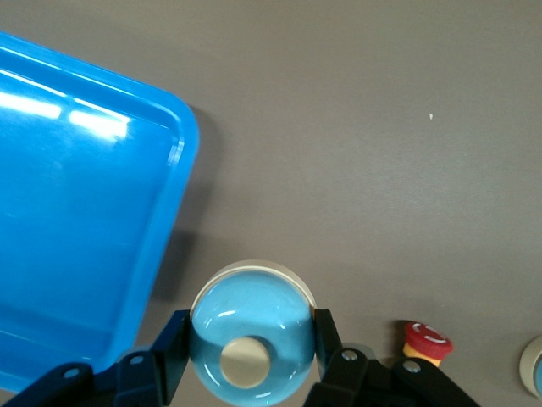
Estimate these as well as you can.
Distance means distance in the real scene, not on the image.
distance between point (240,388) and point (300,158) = 8 inches
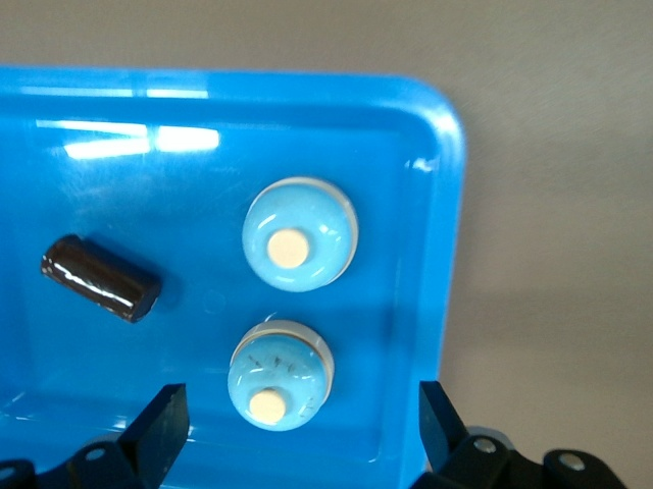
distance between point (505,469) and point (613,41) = 8 inches
